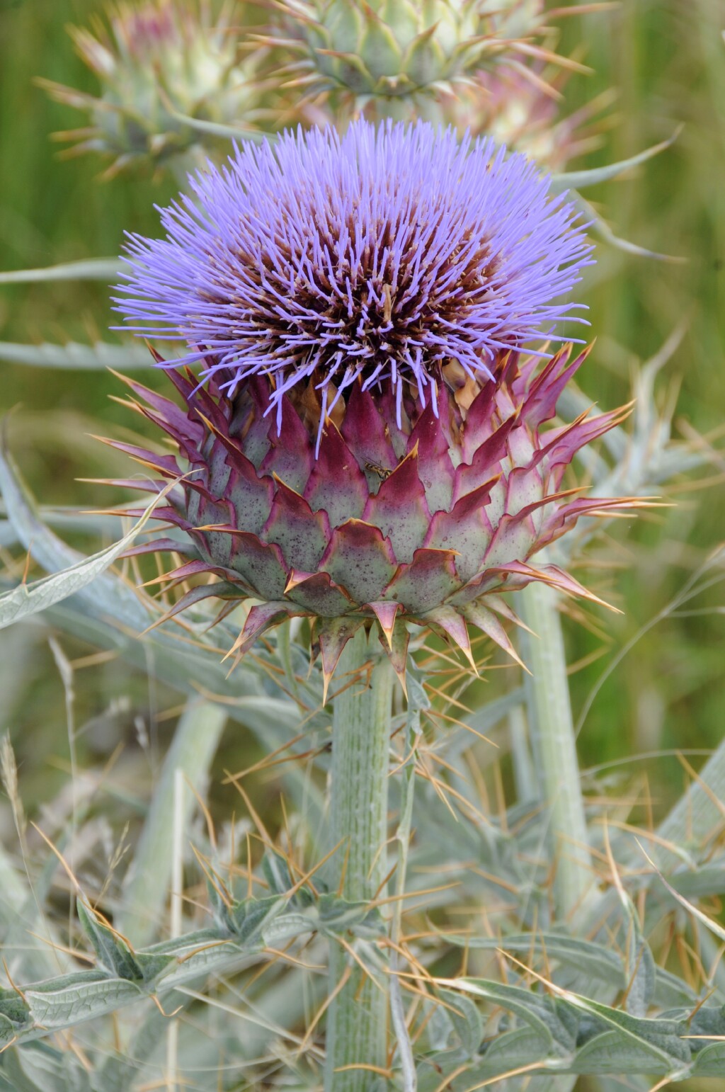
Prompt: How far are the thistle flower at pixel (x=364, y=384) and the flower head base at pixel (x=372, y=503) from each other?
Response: 1.8 cm

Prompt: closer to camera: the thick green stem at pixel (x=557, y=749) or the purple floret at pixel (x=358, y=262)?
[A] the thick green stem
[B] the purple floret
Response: [B]

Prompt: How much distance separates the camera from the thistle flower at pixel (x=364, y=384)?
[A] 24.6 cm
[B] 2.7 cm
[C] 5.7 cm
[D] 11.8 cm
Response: [A]

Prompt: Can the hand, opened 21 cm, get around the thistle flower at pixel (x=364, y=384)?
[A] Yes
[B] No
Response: [A]

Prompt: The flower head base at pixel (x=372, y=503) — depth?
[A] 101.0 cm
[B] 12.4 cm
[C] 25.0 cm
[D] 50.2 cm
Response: [C]

